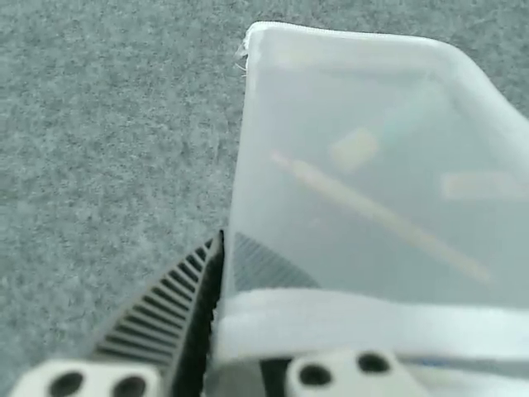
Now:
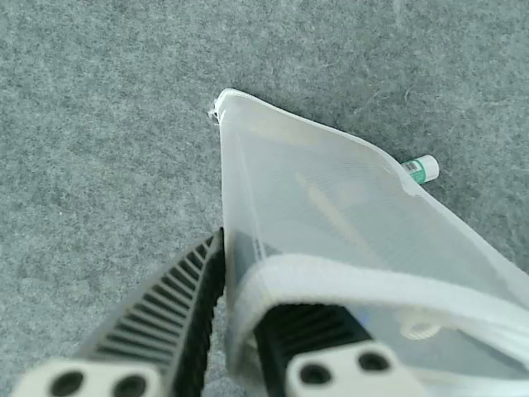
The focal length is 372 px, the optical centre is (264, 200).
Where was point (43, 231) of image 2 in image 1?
out of view
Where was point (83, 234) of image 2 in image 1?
[23, 301]
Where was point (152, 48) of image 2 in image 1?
[73, 71]
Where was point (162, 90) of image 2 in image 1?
[92, 109]
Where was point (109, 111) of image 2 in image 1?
[34, 147]
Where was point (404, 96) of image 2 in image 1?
hidden
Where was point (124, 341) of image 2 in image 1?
on the gripper
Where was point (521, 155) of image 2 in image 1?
out of view
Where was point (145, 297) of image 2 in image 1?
on the gripper
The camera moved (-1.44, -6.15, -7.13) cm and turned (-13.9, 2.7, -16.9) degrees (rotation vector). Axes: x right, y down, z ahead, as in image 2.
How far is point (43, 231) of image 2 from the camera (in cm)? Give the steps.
Same point in image 1: out of view, so can't triangulate
Estimated depth ~ 27.1 cm
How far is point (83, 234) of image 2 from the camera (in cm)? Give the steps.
Same point in image 1: (23, 301)
Lens distortion: small
Corrected for the turn = (23, 301) rotated by (13.9, -2.7, 16.9) degrees = (-5, 134)
Parallax in y = 134 - 234 = -100 px
Pixels from centre = 134 - 200 = -66 px
Depth = (focal length * move down - pixels from centre * move ahead) / parallax = (372 * (-6.15) - (-66) * (-7.13)) / (-100) = (-2287.8 - 470.58) / (-100) = -2758.38 / (-100) = 27.6 cm
